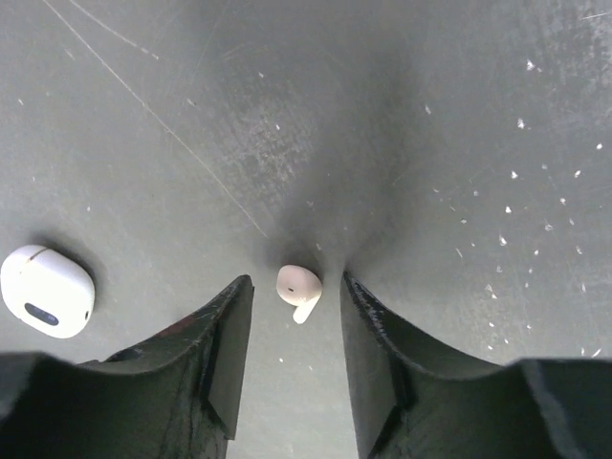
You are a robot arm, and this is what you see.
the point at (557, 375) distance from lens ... 3.3 cm
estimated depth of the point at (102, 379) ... 4.1 cm
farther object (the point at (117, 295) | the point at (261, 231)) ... the point at (117, 295)
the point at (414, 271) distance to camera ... 13.9 cm
